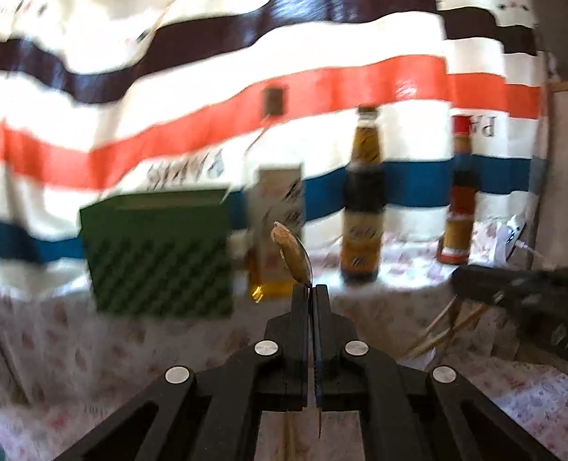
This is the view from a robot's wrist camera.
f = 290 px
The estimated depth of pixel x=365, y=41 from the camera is 321 millimetres.
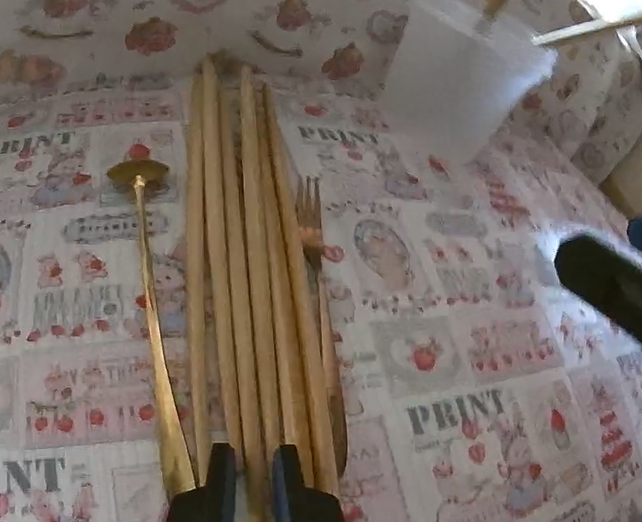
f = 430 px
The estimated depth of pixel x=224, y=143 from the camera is 206 millimetres.
